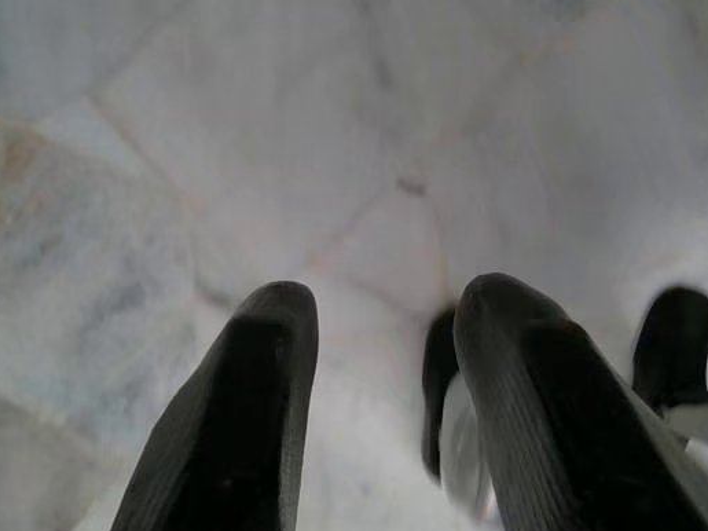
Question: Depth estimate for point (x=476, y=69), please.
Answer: It's roughly 24.8 in from the lens.

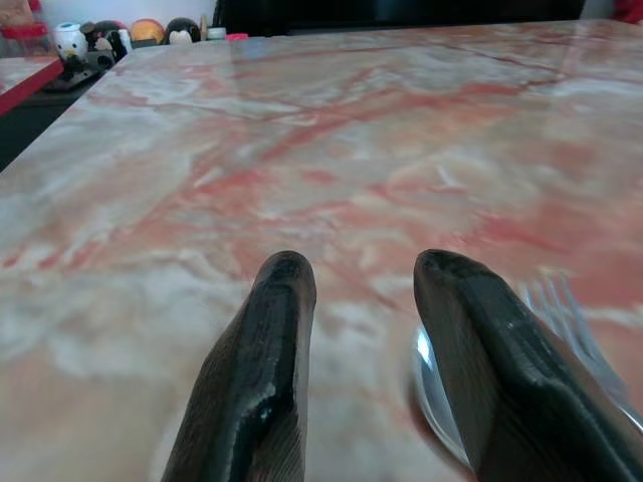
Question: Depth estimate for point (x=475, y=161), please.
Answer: It's roughly 12.1 in from the lens.

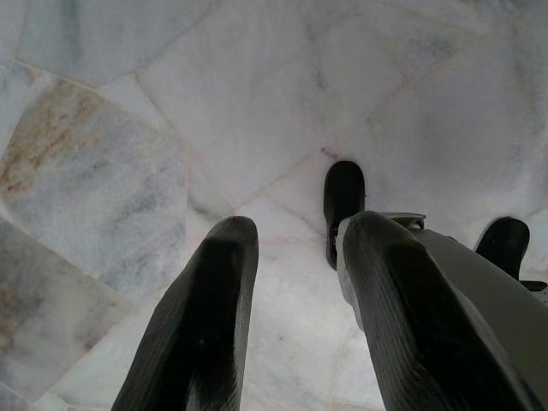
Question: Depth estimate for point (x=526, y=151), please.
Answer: It's roughly 23.8 in from the lens.

